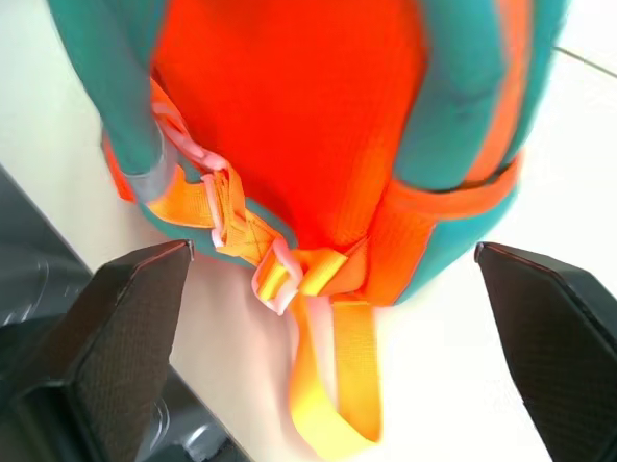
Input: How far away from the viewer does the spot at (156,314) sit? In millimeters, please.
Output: 81 mm
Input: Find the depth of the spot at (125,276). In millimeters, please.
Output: 72 mm
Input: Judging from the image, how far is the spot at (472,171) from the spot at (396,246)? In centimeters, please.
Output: 3.8 cm
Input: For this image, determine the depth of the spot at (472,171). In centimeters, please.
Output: 11.0 cm
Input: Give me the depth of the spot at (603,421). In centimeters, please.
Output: 6.0 cm
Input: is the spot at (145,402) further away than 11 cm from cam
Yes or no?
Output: No
